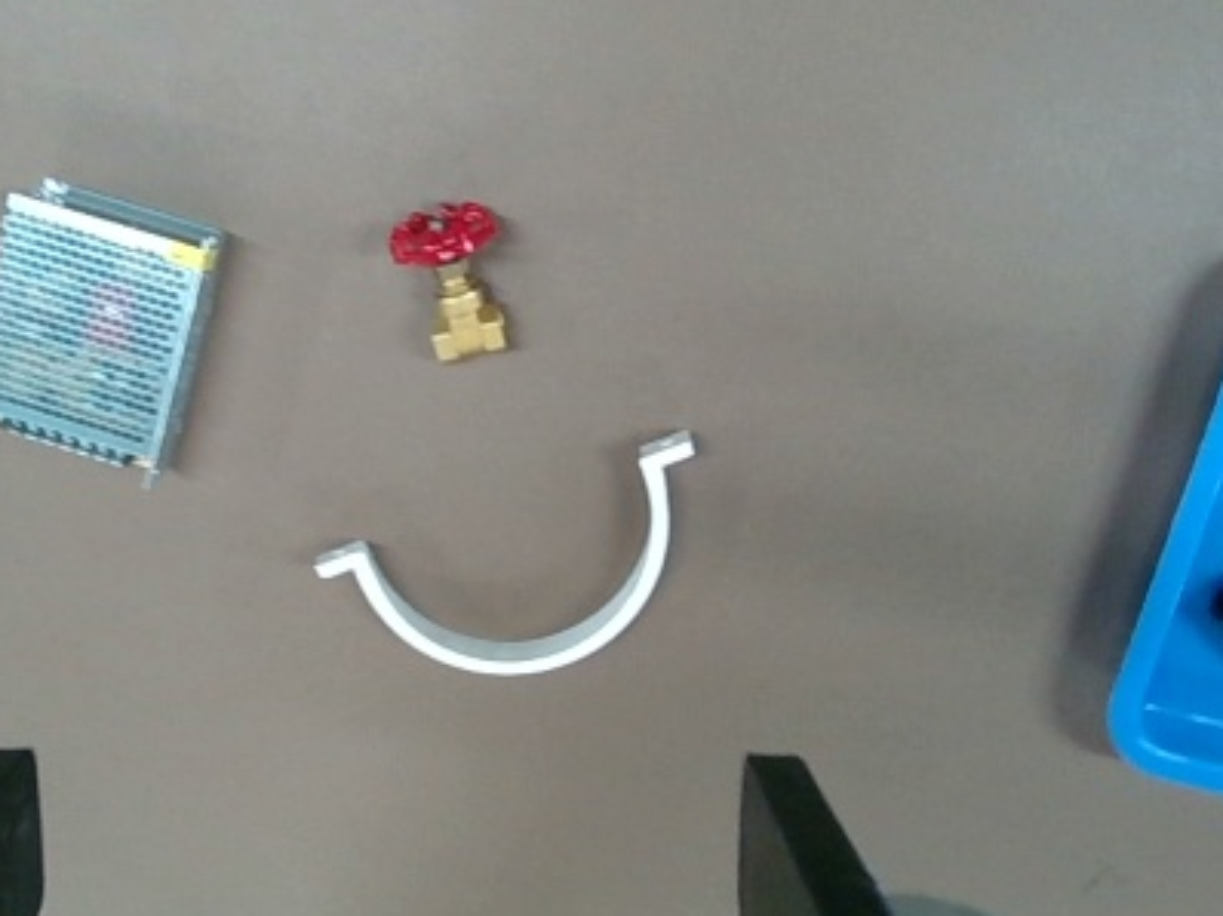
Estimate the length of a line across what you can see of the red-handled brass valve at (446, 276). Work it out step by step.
Actual size ≈ 7.4 cm
Endpoints: (440, 204), (454, 357)
Size in pixels = √((454 - 440)² + (357 - 204)²) = 154 px
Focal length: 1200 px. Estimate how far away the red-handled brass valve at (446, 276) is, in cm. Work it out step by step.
Distance from the camera = focal length · actual size / size in pixels = 1200 · 7.4 / 154 = 57.7 cm
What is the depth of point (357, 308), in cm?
60.5
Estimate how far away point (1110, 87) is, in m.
0.555
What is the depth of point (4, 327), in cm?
58.8
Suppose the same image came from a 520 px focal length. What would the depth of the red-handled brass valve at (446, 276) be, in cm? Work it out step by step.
Distance from the camera = focal length · actual size / size in pixels = 520 · 7.4 / 154 = 25.0 cm
